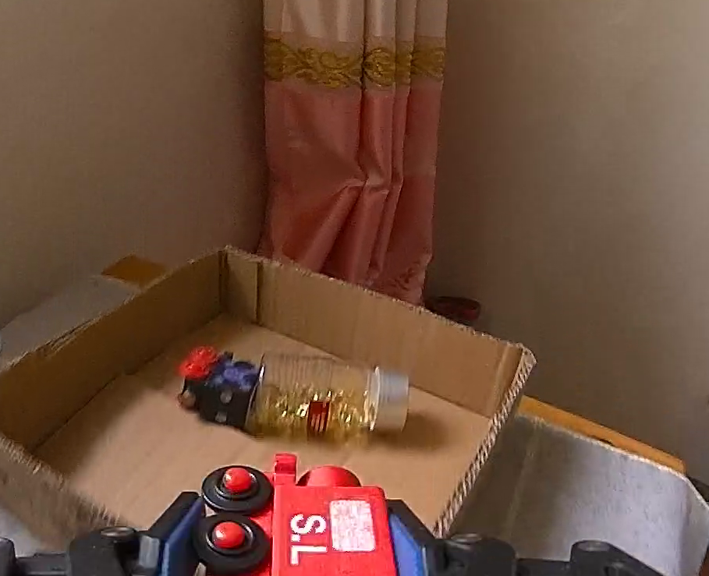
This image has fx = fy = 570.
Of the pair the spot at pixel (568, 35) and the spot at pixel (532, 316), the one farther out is the spot at pixel (532, 316).
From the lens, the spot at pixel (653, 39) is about 77.4 cm away.
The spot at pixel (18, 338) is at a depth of 42.7 cm.
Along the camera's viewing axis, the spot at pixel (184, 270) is 41.0 cm out.
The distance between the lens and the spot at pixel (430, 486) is 32.9 cm.
